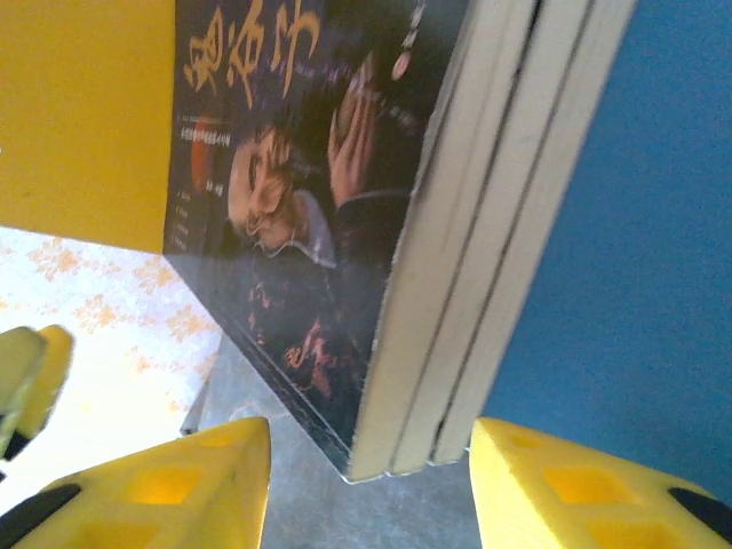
(1) How far does the camera sit from point [615, 176]?
Solution: approx. 4.3 inches
(2) What is the depth value of point [483, 430]?
Solution: approx. 3.3 inches
(3) Compute the depth of point [214, 405] in camera coordinates.
Solution: approx. 25.1 inches
(4) How far away does point [431, 178] sit from the point where this was shot?
Solution: approx. 3.7 inches
(5) Please give distance of point [487, 164] from point [483, 430].
Solution: approx. 2.2 inches
(6) Camera distance of point [297, 26]?
Solution: approx. 5.6 inches
(7) Which is the far one, point [487, 164] or point [114, 62]?
Solution: point [114, 62]
